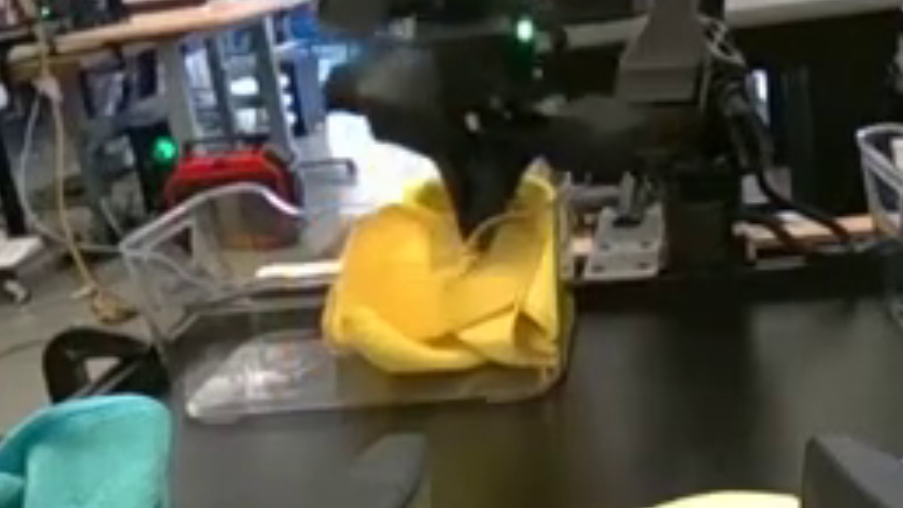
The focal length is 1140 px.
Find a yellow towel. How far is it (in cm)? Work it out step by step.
Pixel: (442, 271)
Edge pixels: (332, 278), (563, 272)
Span in the image = sqrt((563 - 332)^2 + (278 - 272)^2) = 231 px
Actual span: about 12.8 cm
Distance = focal length * actual span / span in the image = 1140 * 12.8 / 231 = 63.2 cm
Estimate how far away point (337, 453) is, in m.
0.588
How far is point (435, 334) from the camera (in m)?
0.634
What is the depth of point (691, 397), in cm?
59.4
